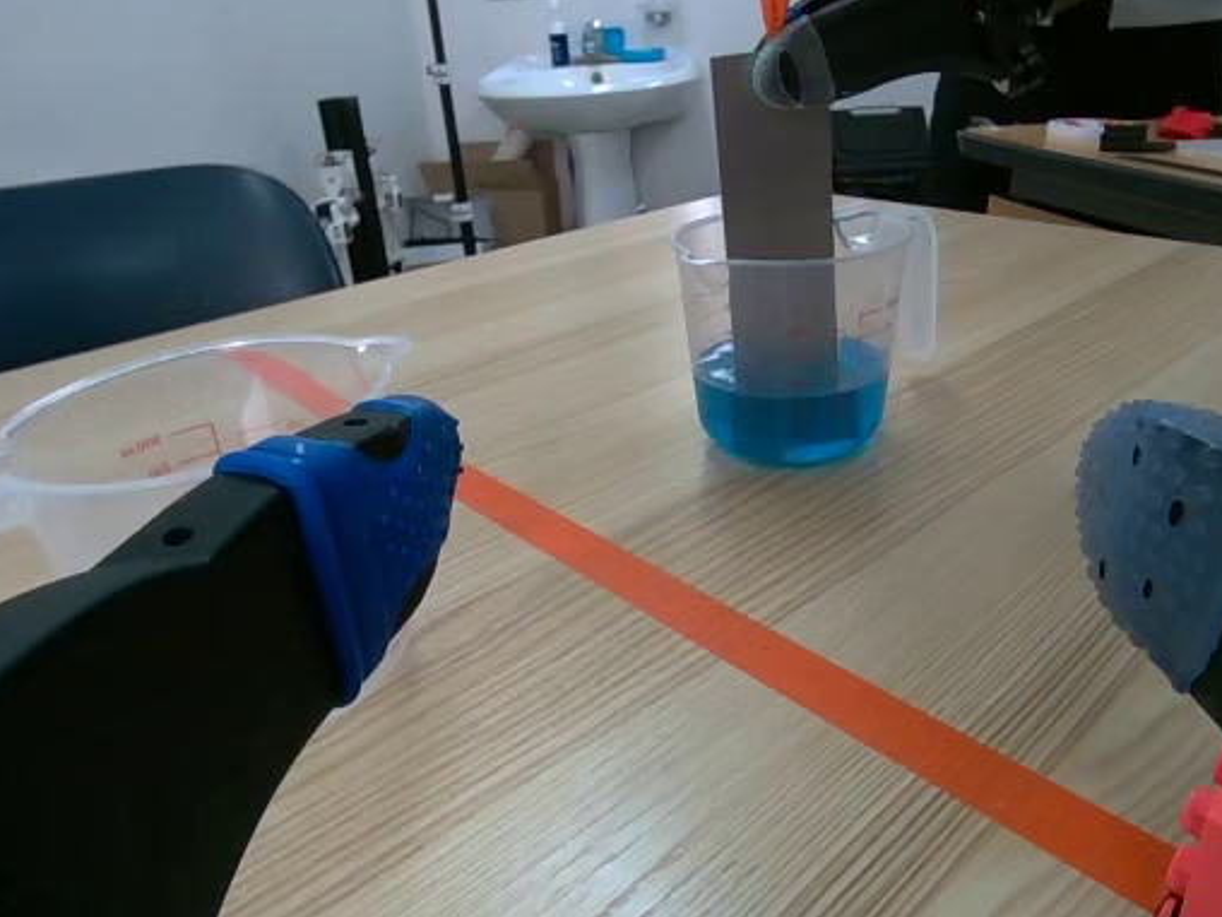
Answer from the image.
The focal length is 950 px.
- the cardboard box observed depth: 258.8 centimetres
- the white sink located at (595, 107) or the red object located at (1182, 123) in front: The red object
